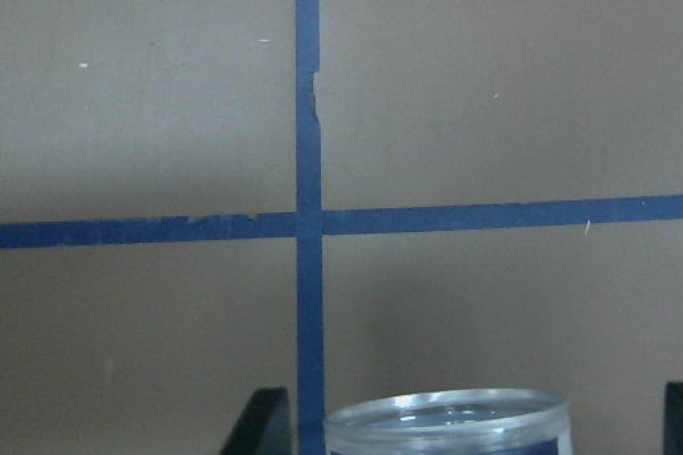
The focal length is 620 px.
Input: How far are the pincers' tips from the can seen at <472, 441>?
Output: 10 millimeters
